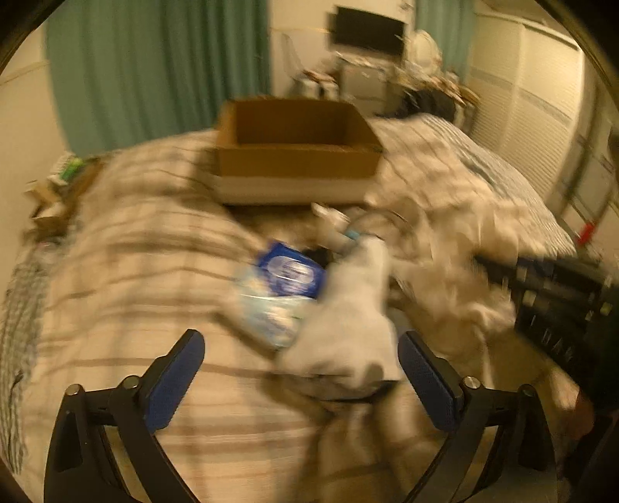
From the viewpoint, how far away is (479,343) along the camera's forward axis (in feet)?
0.384

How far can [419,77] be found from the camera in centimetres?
152.7

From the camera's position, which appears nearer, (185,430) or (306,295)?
(185,430)

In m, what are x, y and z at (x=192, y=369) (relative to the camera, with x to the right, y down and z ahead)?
(-0.047, 0.045, 0.089)

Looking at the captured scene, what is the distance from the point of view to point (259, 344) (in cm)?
15.4

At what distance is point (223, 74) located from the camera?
153.1 centimetres

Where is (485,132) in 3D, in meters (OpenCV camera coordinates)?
(1.967, -1.407, 1.653)

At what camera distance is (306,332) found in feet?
0.450

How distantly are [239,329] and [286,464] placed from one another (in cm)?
9.5

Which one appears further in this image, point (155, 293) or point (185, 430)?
point (155, 293)

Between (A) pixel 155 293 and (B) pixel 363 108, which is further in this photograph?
(B) pixel 363 108

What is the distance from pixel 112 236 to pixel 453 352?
321mm

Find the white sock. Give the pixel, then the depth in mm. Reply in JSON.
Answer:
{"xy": [352, 325], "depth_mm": 132}

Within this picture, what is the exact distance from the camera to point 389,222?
28.9 cm

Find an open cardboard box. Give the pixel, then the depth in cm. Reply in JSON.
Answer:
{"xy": [294, 151], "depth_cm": 24.0}

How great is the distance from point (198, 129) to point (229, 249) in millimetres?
2249

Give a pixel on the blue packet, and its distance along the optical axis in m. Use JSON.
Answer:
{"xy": [286, 275], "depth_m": 0.169}

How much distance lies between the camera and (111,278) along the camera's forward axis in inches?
6.96

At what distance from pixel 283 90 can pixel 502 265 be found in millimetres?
2298

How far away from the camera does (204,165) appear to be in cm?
34.0
